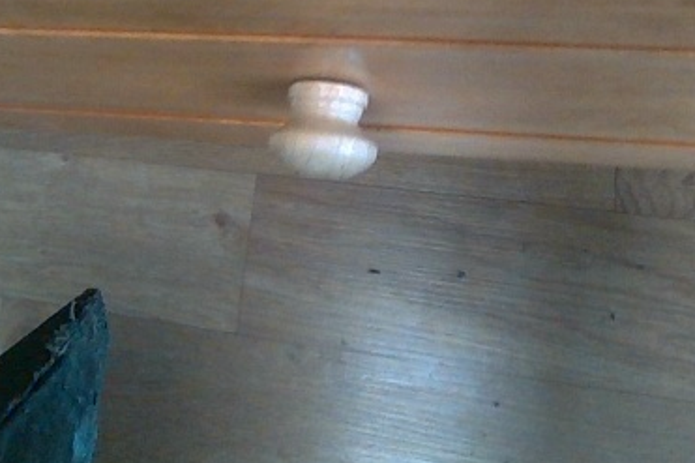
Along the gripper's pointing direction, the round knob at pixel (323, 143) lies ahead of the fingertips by 6.6 cm.
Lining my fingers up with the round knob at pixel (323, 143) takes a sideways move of 1.1 cm left.
